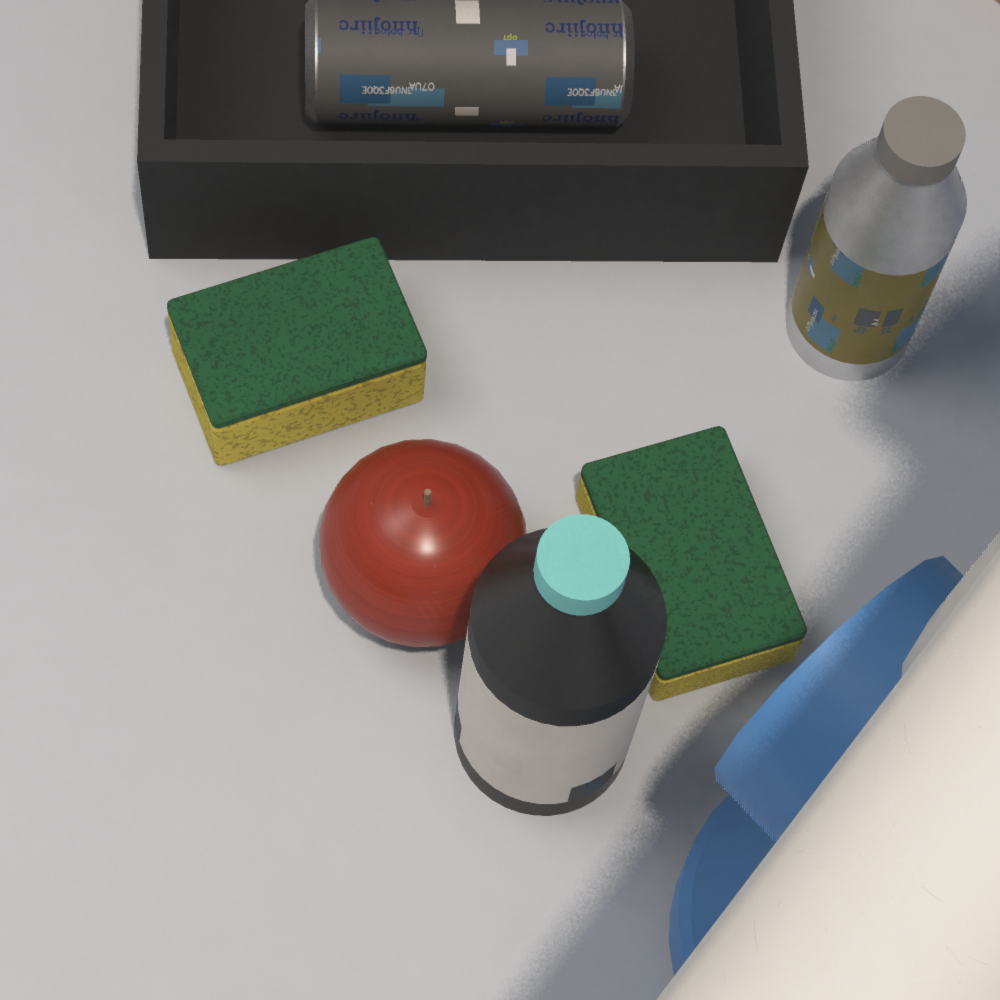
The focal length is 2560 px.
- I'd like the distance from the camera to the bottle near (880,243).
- 94.8 cm.
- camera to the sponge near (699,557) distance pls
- 97.5 cm.
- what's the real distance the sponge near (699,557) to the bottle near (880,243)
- 13.7 cm.
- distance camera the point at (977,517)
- 102.2 cm.
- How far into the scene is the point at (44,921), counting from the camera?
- 93.0 cm.
